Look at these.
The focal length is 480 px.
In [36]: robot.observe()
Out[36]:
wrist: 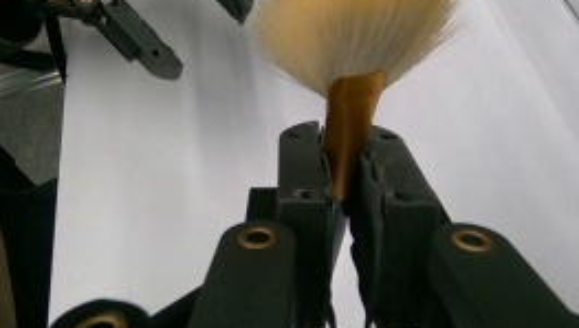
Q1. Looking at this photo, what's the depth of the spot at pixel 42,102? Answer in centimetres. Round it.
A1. 121

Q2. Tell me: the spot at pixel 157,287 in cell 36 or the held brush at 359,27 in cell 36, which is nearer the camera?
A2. held brush at 359,27 in cell 36

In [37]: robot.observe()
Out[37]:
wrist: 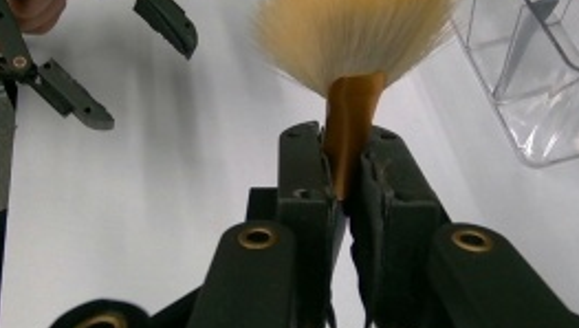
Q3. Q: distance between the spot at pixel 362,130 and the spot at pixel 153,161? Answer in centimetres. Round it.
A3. 24

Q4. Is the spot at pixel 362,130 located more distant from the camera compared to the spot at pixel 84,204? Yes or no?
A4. No

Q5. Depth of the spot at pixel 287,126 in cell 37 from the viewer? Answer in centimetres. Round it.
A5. 30

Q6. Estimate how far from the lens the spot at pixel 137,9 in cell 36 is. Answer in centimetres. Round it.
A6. 34

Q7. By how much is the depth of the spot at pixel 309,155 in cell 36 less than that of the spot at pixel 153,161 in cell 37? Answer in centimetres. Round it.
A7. 21

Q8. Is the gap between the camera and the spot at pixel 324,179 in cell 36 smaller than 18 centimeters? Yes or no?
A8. Yes

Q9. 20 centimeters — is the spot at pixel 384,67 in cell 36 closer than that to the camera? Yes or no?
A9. Yes

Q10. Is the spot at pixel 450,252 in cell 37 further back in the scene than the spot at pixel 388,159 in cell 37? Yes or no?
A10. No

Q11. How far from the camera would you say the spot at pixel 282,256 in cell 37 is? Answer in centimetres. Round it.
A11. 7

